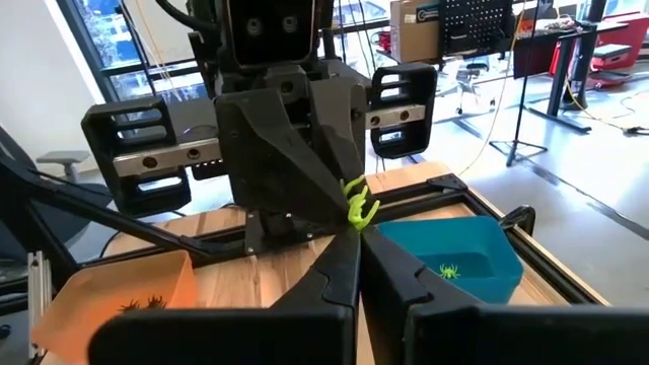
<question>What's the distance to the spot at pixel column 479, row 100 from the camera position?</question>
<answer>3.27 m</answer>
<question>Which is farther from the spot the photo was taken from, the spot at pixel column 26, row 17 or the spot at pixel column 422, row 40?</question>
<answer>The spot at pixel column 26, row 17</answer>
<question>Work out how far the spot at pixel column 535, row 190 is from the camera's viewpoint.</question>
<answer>2.08 m</answer>
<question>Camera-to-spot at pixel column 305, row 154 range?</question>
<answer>0.13 m</answer>
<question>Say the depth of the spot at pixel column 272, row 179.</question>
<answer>0.15 m</answer>
